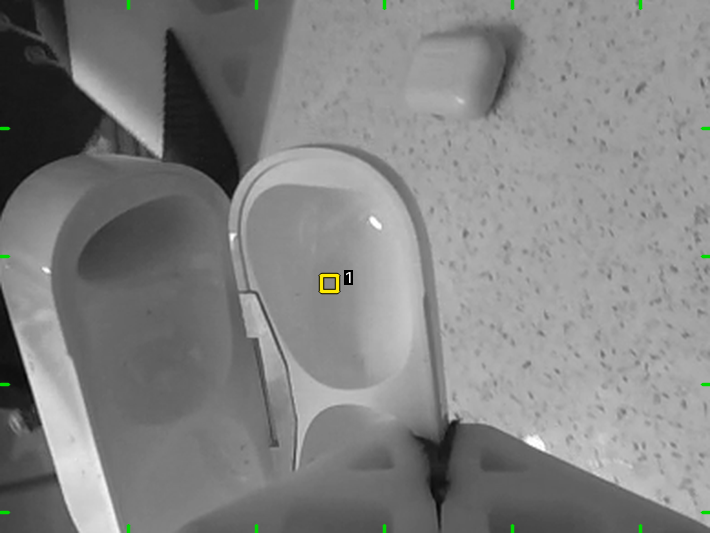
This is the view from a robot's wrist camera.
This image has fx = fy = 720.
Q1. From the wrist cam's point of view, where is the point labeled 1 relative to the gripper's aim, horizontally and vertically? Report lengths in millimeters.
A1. 13 millimeters to the left; 26 millimeters up

